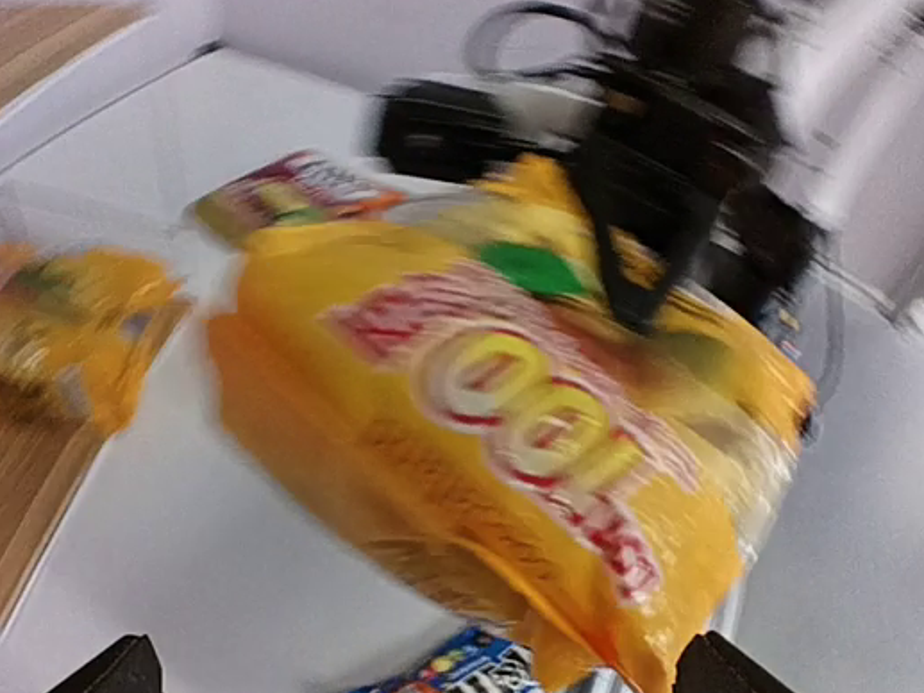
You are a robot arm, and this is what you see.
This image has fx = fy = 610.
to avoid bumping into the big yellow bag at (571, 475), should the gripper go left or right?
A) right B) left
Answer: B
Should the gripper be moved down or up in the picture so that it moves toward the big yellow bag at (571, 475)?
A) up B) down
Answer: A
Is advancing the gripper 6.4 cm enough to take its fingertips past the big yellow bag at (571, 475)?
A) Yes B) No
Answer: A
